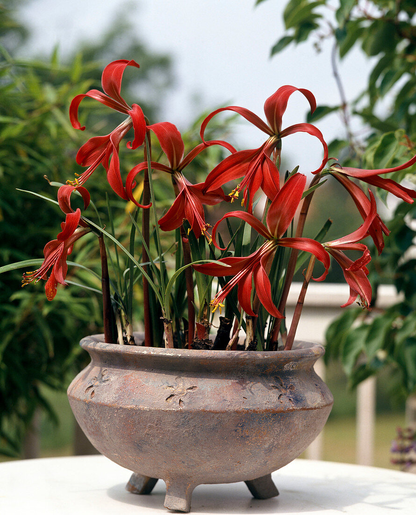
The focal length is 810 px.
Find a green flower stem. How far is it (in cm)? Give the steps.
Location: (292, 264)
Opposite edges: (272, 349), (315, 175)
Span in pixels = sqrt((315 - 272)^2 + (349 - 175)^2) = 179 px
Actual span: about 17.8 cm
Distance = focal length * actual span / span in pixels = 810 * 17.8 / 179 = 80.5 cm
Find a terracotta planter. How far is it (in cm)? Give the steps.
Location: (199, 413)
Opposite edges: (74, 411), (327, 415)
Span in pixels = sqrt((327 - 74)^2 + (415 - 411)^2) = 253 px
Actual span: about 23.4 cm
Distance = focal length * actual span / span in pixels = 810 * 23.4 / 253 = 74.9 cm
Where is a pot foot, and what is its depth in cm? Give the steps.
Location: (262, 487)
Opposite edges: (244, 482), (278, 490)
Span in pixels = sqrt((278 - 244)^2 + (490 - 482)^2) = 35 px
Actual span: about 3.6 cm
Distance = focal length * actual span / span in pixels = 810 * 3.6 / 35 = 83.3 cm
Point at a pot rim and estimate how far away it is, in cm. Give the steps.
Location: (205, 354)
Opposite edges: (80, 343), (322, 354)
Span in pixels = sqrt((322 - 80)^2 + (354 - 343)^2) = 242 px
Actual span: about 22.6 cm
Distance = focal length * actual span / span in pixels = 810 * 22.6 / 242 = 75.6 cm
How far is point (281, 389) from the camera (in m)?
0.76
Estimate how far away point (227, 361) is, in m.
0.74
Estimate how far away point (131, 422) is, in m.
0.74
